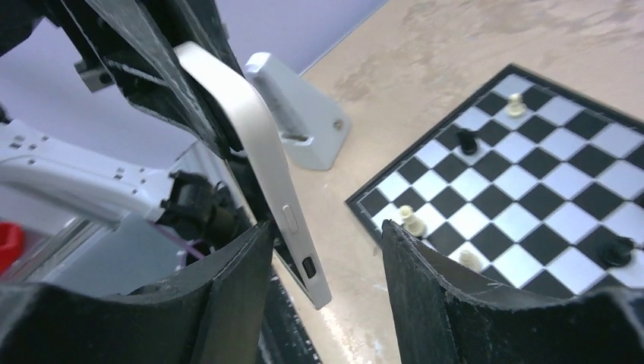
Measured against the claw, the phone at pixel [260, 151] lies left.
